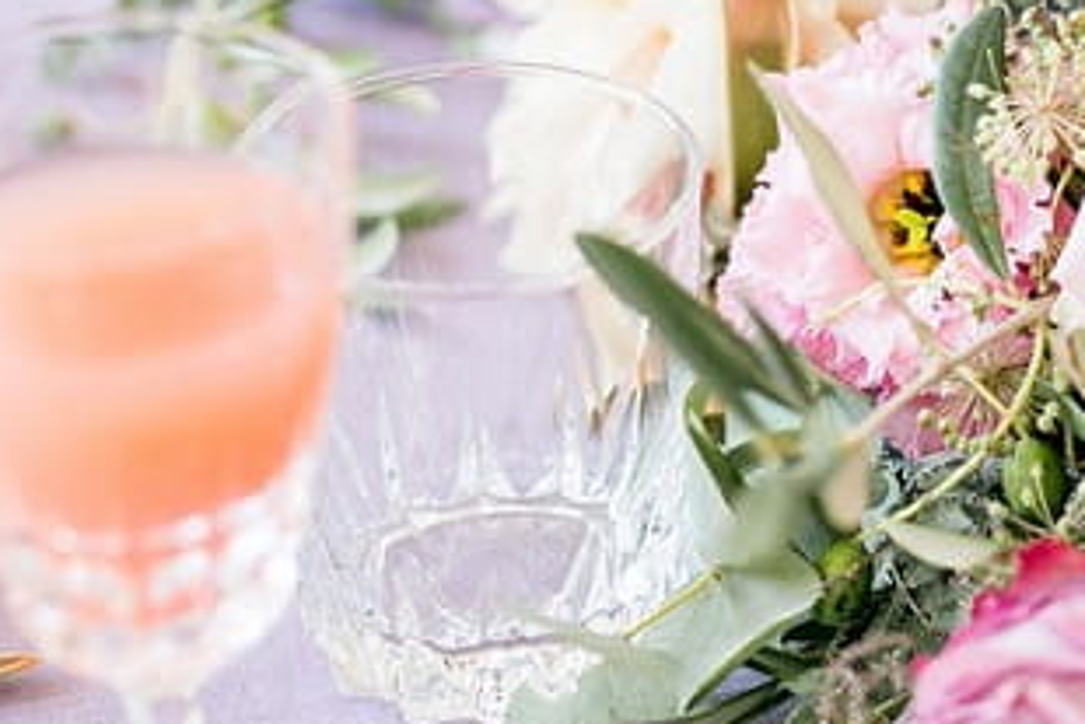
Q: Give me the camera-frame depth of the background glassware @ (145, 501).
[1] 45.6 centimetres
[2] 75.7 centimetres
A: [2] 75.7 centimetres
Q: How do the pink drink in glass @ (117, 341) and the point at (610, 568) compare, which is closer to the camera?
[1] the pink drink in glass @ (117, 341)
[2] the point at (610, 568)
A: [1] the pink drink in glass @ (117, 341)
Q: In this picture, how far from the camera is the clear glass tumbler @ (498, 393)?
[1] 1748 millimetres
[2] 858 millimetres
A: [2] 858 millimetres
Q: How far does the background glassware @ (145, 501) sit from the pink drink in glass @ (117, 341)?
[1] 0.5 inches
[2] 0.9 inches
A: [2] 0.9 inches
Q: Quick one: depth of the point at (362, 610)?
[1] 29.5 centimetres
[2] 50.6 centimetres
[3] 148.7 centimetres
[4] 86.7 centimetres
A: [4] 86.7 centimetres
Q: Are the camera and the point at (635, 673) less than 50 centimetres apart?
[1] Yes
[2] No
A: [2] No
